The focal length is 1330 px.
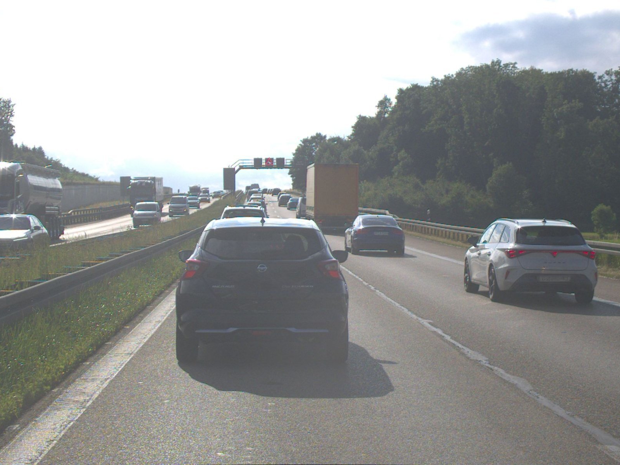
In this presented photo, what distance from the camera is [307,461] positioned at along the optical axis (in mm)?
8144

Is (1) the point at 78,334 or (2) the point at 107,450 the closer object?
(2) the point at 107,450

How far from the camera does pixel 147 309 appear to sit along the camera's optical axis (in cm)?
1941

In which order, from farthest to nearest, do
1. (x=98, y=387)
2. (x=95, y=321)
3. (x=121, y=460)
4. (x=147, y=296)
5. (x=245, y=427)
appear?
(x=147, y=296), (x=95, y=321), (x=98, y=387), (x=245, y=427), (x=121, y=460)

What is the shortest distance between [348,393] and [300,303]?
1.49 meters

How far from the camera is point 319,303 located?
42.4ft

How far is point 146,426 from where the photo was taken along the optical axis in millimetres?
9444

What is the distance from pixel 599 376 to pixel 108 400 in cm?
486

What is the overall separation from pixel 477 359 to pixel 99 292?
6.71 m

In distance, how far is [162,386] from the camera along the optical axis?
1166 cm

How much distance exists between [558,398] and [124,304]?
812 cm

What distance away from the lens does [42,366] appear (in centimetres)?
1126

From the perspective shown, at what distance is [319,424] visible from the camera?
9.62 meters

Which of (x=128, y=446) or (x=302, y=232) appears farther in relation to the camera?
(x=302, y=232)

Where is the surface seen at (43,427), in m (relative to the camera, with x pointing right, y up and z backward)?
(-1.89, -1.38, -9.42)

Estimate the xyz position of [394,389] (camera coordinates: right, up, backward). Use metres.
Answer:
(0.73, -1.35, -11.52)

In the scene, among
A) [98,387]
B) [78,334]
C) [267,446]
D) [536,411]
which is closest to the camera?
[267,446]

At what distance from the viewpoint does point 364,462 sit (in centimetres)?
822

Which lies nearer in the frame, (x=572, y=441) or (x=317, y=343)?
(x=572, y=441)

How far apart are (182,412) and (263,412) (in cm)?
63

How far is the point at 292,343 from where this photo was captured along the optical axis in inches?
527

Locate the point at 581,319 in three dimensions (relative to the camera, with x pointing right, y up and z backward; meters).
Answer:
(3.98, -1.26, -19.48)

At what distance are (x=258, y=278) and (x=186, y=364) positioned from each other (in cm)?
125
